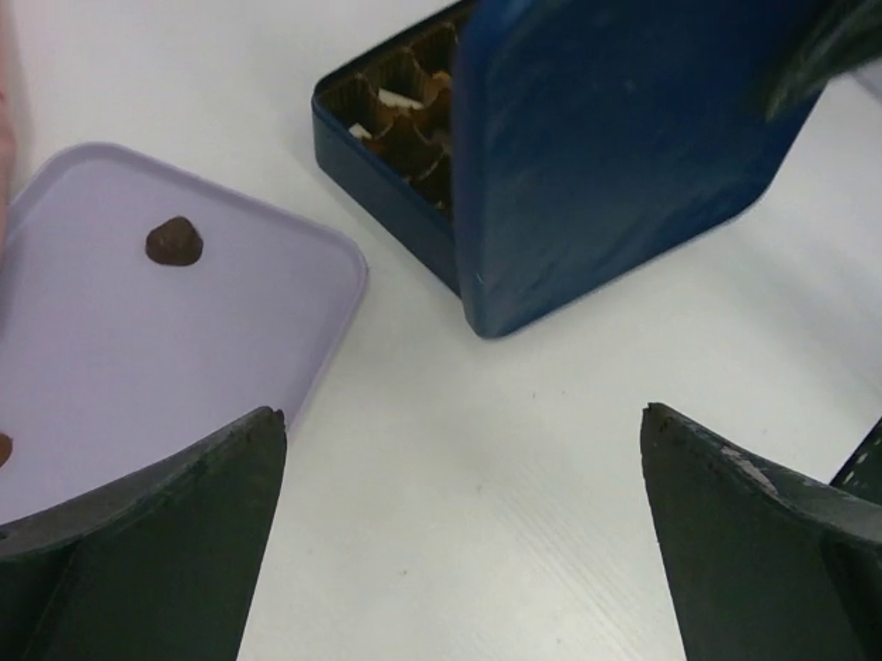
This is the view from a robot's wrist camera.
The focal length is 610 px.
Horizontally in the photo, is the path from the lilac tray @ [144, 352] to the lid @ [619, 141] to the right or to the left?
right
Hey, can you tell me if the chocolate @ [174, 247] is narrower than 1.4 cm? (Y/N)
N
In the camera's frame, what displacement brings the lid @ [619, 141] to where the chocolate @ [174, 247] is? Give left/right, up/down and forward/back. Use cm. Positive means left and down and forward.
23.9, 1.7, 14.7
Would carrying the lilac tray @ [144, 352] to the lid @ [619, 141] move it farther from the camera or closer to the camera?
closer
